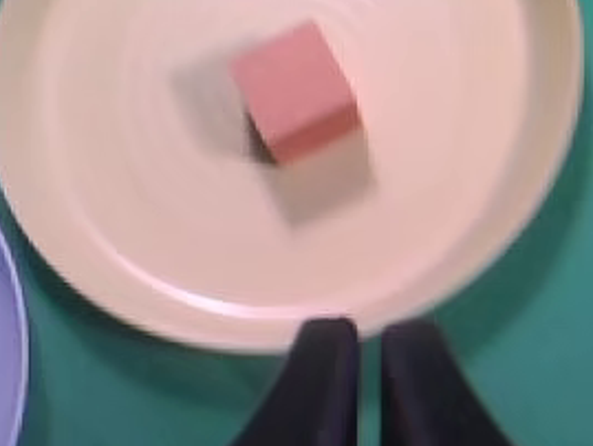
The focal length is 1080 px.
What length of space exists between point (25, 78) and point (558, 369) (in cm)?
20.5

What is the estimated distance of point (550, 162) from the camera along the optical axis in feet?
1.141

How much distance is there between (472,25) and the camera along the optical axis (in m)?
0.368

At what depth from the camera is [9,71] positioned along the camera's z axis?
0.378 meters

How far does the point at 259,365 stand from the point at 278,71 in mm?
97

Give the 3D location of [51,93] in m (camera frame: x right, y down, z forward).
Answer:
(-0.085, -0.045, 0.381)

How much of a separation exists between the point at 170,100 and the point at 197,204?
1.54 inches

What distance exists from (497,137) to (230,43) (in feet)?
0.330

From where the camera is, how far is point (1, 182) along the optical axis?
1.192ft

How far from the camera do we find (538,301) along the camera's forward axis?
0.359 meters

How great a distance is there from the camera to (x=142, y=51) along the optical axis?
38.5 centimetres

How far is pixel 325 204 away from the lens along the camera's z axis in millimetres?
367

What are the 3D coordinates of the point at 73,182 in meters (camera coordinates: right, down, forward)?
(-0.075, -0.014, 0.373)

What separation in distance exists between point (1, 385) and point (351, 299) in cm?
11.7

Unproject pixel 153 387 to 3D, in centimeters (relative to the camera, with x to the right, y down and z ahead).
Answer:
(-4.6, 5.3, 37.1)

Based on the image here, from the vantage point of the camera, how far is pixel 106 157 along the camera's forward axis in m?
0.377

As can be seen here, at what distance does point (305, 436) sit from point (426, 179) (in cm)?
27.5

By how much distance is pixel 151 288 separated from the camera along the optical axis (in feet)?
1.189
